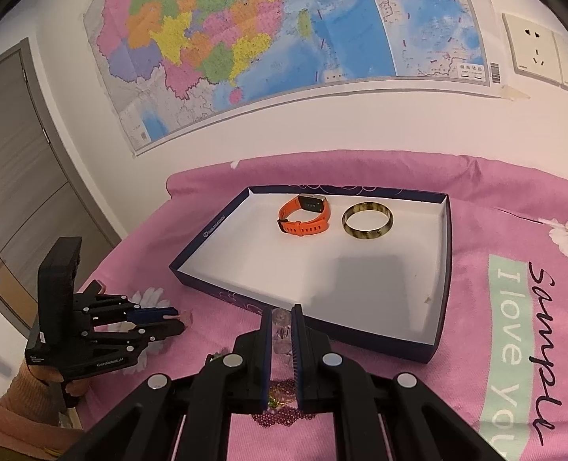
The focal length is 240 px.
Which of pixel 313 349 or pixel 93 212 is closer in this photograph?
pixel 313 349

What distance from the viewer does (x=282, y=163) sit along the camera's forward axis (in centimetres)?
42.5

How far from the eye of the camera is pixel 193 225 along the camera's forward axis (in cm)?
42.1

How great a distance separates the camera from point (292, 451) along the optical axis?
11.4 centimetres

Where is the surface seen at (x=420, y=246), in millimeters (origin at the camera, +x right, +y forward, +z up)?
(142, 224, -14)

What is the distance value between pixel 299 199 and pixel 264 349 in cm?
26.3

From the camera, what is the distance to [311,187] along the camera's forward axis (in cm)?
32.8

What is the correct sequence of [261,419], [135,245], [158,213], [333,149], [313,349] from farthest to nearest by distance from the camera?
[158,213] → [135,245] → [333,149] → [261,419] → [313,349]

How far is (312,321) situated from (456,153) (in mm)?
310

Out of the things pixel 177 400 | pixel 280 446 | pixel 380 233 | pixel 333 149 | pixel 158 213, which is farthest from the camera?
pixel 158 213

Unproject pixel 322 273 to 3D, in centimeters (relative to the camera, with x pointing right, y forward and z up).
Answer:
(3.9, 24.0, -4.3)

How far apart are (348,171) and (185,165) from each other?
0.43 m

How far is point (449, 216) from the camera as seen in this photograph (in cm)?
20.4

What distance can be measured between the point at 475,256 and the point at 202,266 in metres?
0.32

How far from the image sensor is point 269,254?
28.6cm

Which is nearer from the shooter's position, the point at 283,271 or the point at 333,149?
the point at 283,271

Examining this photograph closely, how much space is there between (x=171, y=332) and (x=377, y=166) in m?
0.35

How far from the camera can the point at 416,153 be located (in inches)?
11.95

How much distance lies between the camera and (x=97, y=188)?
111.0cm

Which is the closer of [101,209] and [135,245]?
[135,245]

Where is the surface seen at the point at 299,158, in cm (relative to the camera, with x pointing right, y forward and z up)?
(2.6, 40.8, 12.6)

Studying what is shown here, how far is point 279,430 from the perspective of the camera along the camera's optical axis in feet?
0.42

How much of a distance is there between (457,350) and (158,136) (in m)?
0.73
